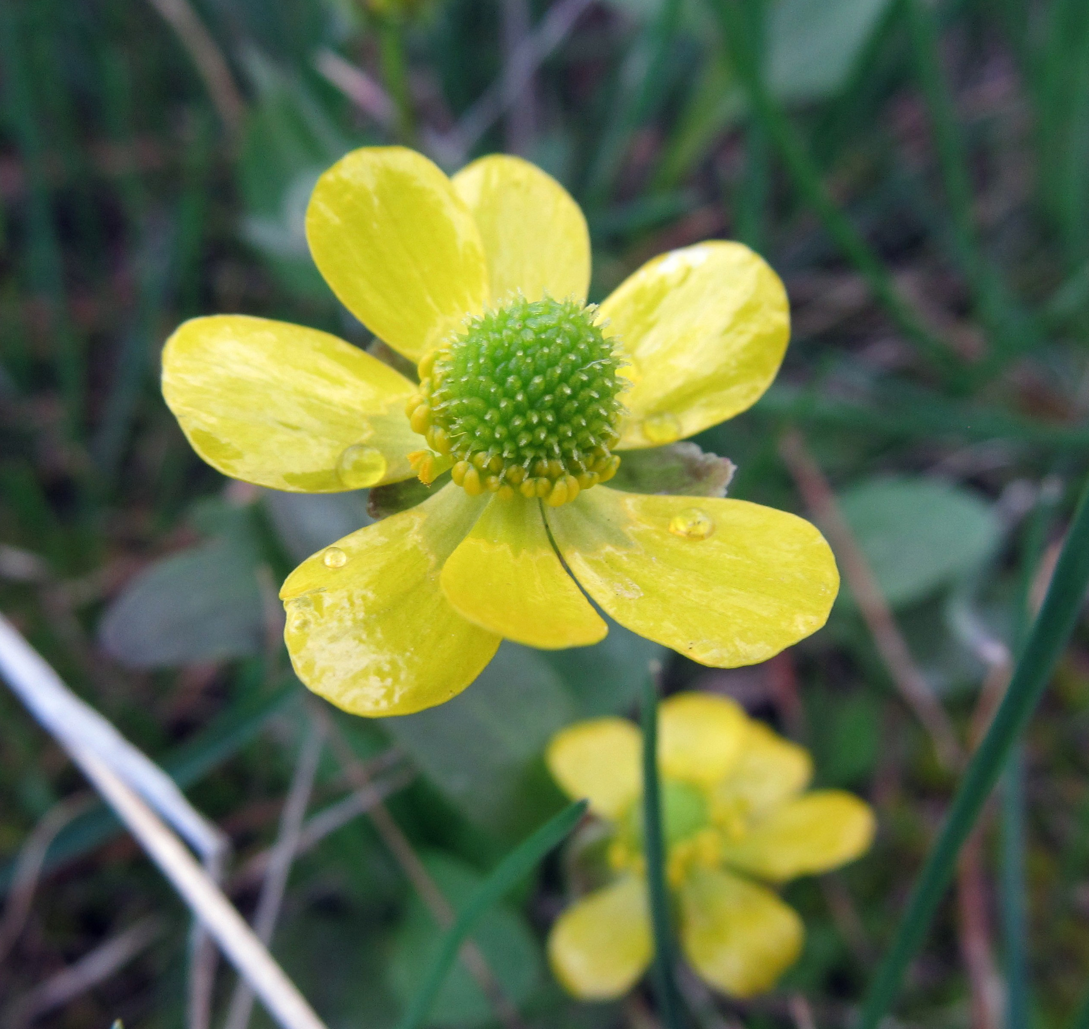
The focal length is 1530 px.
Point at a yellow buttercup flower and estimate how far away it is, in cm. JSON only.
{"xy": [500, 435], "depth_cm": 5.4}
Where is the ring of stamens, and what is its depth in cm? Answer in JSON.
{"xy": [520, 403], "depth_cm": 5.4}
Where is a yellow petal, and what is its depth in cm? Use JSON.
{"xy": [699, 571], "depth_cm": 5.2}
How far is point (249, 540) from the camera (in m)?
0.072
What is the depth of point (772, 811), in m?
0.073
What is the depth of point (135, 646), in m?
0.068
